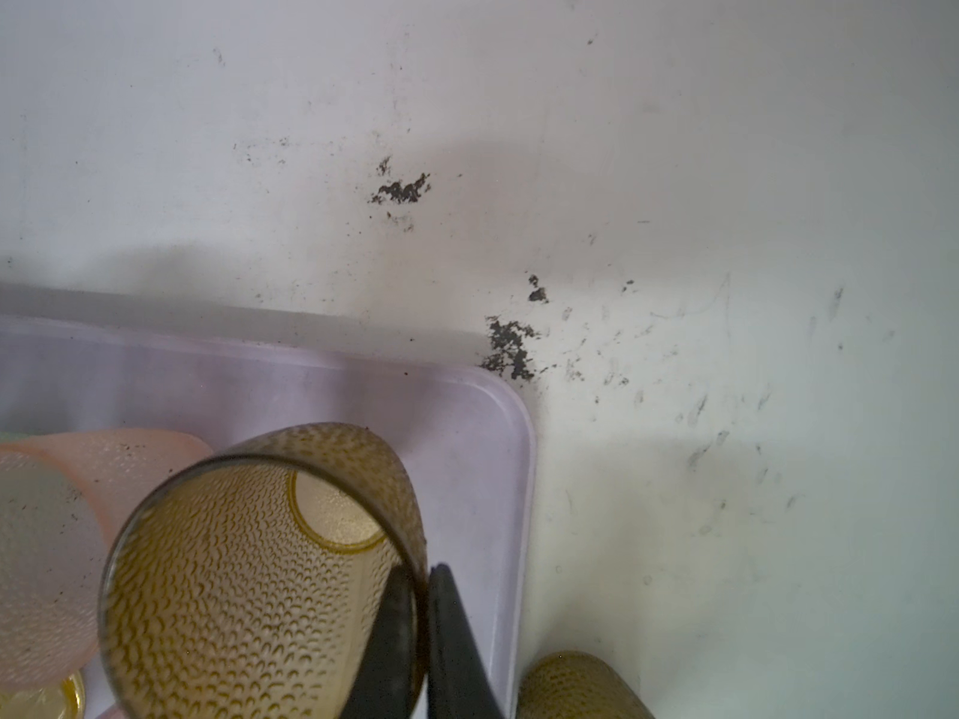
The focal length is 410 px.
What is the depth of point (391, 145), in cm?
19.5
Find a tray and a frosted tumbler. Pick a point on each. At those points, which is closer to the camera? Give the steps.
Tray: pixel (32, 375), depth ≈ 21.0 cm
Frosted tumbler: pixel (256, 555), depth ≈ 13.3 cm
Comparison: 13.3 < 21.0
Closer: frosted tumbler
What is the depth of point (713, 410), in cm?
18.3
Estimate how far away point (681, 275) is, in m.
0.18
